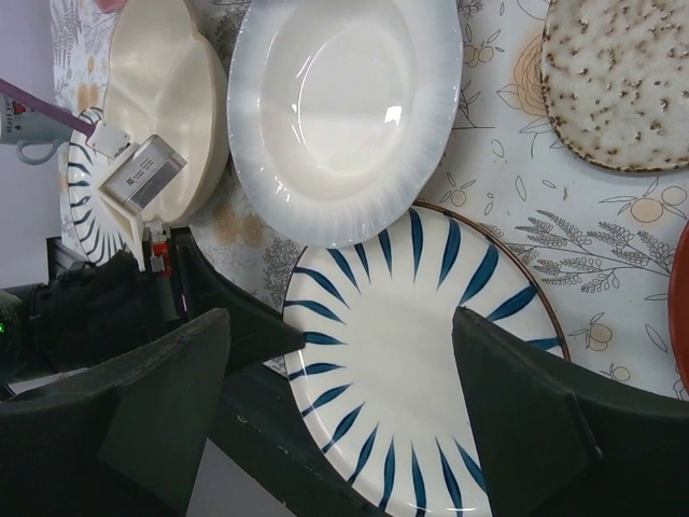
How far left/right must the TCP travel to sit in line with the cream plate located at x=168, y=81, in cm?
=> left by 15.1
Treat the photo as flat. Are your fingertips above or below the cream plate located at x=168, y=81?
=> below
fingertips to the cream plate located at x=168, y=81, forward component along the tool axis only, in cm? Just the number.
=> 26.9
